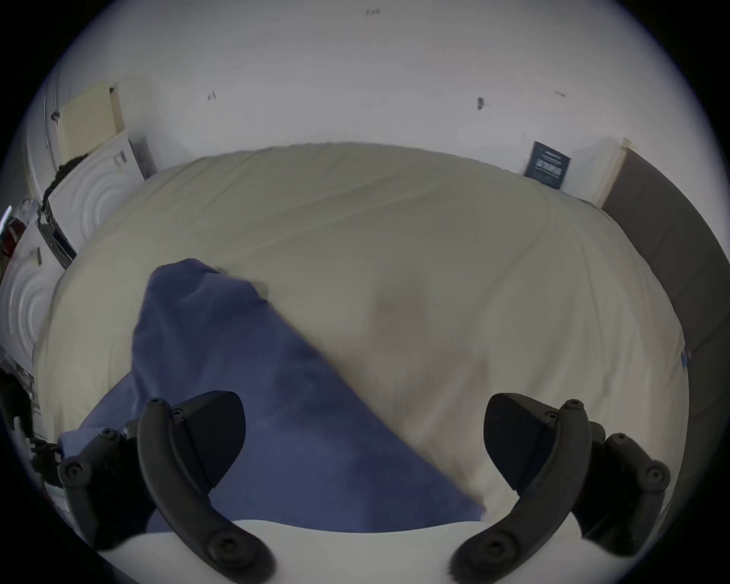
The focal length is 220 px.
[request] Check: the point at (339, 352) nearer than 300 millimetres to camera? (yes/no)
[reply] Yes.
[request] Work out which of the point at (314, 109) and the point at (361, 164) is closer to the camera.
[reply] The point at (361, 164).
[request] Give me the range from the camera to the point at (200, 274).
[reply] 209 millimetres.
[request] Which of the two, the point at (405, 143) or the point at (182, 218), is further from the camera?
[reply] The point at (405, 143).
